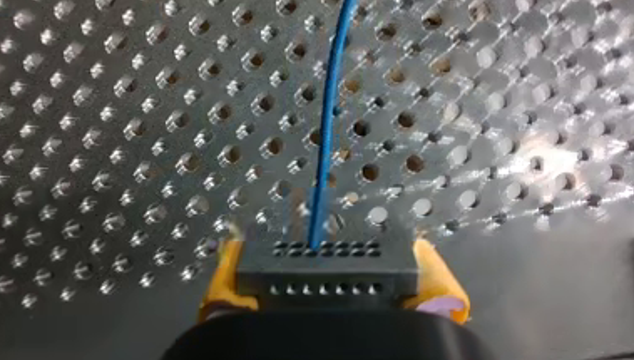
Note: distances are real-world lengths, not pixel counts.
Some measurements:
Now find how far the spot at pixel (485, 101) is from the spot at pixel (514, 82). around 14 mm
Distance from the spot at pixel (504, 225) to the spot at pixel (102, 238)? around 182 mm
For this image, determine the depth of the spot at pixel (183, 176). around 230 mm
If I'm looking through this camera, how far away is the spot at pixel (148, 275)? around 234 mm
